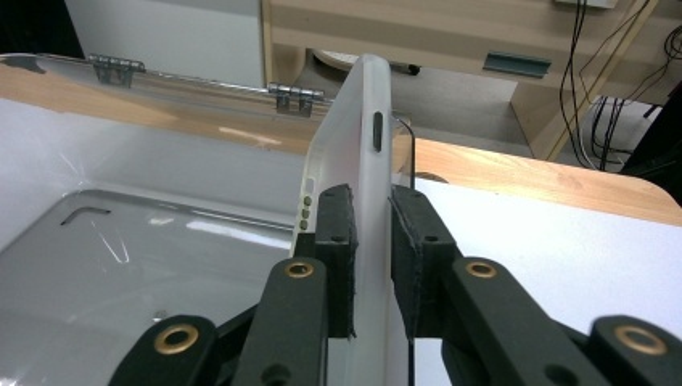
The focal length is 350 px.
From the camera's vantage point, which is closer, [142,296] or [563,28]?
[142,296]

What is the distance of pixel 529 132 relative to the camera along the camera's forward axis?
1.586 m

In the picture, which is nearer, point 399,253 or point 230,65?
point 399,253

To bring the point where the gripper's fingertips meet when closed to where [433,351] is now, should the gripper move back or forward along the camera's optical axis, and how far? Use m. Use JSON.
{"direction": "forward", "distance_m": 0.077}

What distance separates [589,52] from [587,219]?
1.180 m

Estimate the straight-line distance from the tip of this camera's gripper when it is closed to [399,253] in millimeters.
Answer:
29

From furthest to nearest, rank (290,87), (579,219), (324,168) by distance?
(579,219) → (324,168) → (290,87)

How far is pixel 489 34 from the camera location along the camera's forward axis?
46.07 inches

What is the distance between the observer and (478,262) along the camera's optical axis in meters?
0.073

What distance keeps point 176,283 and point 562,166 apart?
15.17 inches

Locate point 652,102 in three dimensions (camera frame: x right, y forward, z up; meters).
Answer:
(1.102, 1.225, 0.320)

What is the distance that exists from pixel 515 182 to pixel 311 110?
0.823ft

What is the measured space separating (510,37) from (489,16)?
4.15 inches

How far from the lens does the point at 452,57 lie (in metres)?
1.247

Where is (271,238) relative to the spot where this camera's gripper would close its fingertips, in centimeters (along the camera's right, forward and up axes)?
(-5.5, 12.4, -2.5)

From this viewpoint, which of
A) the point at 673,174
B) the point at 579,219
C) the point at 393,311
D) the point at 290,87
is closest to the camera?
the point at 393,311

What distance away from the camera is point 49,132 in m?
0.219

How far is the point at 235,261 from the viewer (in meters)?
0.220

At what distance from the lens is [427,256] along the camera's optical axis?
0.076 m

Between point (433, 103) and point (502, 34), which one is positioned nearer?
point (502, 34)

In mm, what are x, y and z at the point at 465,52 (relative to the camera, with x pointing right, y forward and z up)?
(443, 1227, 495)

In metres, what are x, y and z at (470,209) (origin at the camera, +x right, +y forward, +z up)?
(0.103, 0.276, -0.014)

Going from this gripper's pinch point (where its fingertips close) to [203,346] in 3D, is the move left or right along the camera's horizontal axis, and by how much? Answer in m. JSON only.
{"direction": "left", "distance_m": 0.030}

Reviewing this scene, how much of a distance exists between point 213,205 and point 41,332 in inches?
4.54

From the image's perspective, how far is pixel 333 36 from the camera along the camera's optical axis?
1.266 m

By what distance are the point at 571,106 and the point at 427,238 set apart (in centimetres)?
151.6

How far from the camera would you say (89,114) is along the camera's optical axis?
0.712 feet
